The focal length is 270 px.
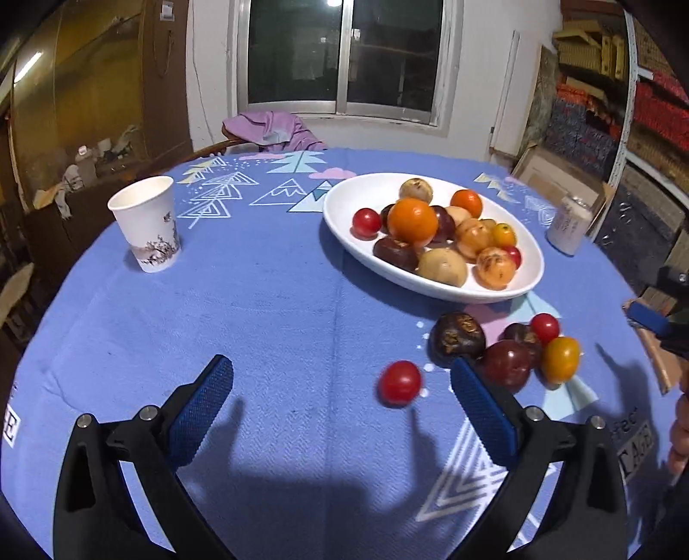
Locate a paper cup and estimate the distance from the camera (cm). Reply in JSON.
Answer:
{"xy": [147, 224], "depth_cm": 19.1}

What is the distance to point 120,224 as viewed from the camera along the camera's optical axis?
0.181 metres

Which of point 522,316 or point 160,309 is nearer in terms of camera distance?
point 160,309

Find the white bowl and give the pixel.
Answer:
(345,224)

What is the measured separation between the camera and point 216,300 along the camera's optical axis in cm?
20.6

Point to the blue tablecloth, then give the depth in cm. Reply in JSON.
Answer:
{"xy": [259, 302], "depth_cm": 20.9}

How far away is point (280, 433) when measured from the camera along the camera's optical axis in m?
0.134

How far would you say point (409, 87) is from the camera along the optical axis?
113.4cm

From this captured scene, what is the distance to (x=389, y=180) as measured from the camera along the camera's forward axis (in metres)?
0.351

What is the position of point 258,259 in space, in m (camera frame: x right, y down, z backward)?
(-0.081, -0.024, -0.250)

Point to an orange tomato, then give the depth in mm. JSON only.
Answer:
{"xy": [560, 360], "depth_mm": 141}

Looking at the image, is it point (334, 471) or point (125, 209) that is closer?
point (334, 471)

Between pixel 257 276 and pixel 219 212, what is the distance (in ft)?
0.502

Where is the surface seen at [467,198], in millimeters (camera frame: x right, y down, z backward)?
(158, -107, -291)

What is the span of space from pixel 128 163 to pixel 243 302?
3.739 ft

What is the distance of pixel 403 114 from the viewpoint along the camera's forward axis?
123.1 cm

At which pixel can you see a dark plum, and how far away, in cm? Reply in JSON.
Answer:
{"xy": [508, 366], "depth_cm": 13.8}

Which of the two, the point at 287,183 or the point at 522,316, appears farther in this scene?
the point at 287,183

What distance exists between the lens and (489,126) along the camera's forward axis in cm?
114.9

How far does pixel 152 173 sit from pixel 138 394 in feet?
3.347

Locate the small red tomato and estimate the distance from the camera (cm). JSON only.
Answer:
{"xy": [399, 382], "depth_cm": 14.0}

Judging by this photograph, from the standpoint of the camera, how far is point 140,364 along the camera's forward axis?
0.151 meters

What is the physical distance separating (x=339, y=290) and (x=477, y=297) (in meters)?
0.113
